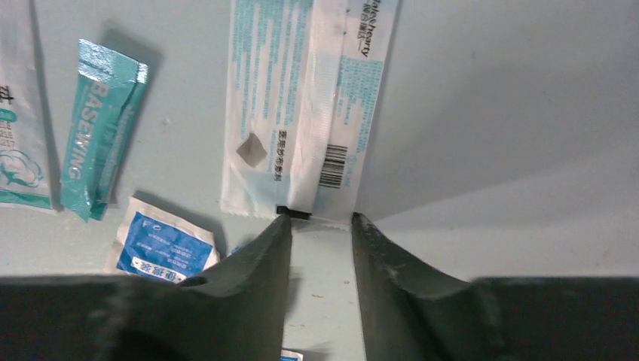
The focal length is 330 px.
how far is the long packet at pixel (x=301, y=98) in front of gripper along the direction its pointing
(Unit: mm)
28 millimetres
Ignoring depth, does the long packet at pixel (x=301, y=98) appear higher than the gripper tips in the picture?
yes
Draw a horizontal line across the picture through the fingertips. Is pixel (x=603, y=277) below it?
yes
